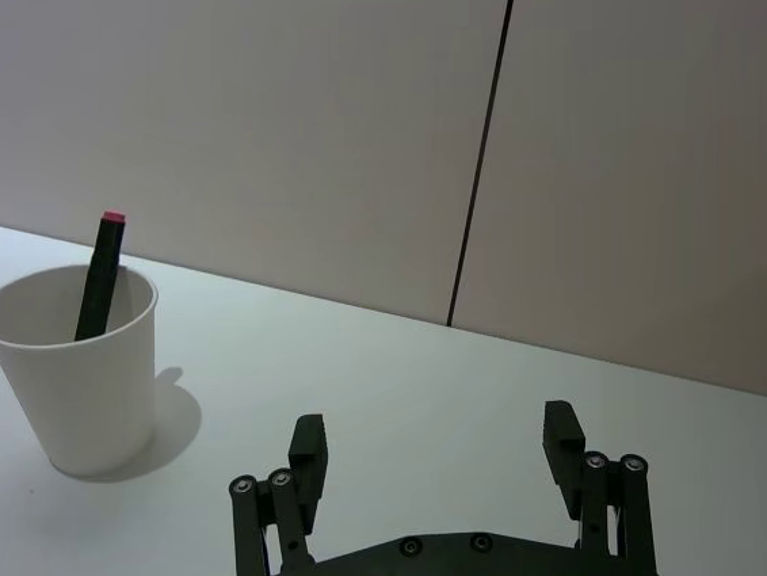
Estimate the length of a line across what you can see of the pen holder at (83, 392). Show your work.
Physical span ≈ 13.3 cm
Edge pixels: (74, 266), (74, 475)
Span in the image = 475 - 266 = 209 px
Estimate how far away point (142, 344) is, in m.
0.319
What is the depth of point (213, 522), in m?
0.329
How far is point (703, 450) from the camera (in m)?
0.438
